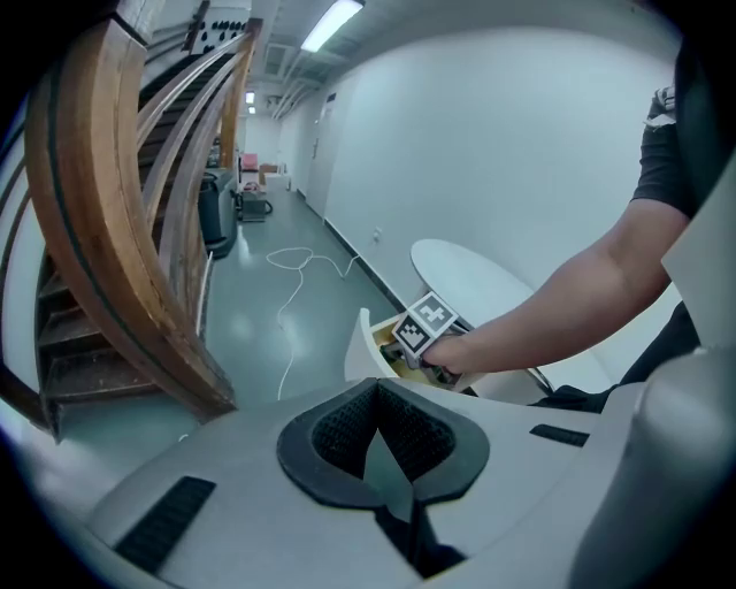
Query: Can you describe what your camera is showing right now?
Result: A person is reaching into an open drawer beside a white wall, with a wooden staircase on the left and a long corridor ahead.
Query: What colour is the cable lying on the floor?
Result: White.
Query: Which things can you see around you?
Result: I can see a staircase, a white cable, an open drawer, a round white tabletop, a cube with black and white markers, and a person's arm.
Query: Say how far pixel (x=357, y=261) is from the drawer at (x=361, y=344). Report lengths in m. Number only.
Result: 1.54
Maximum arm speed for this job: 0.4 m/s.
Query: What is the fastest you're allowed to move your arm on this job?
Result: 0.4 m/s.
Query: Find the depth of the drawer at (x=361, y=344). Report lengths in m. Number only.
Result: 0.31
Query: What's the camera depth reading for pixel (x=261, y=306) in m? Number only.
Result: 1.06
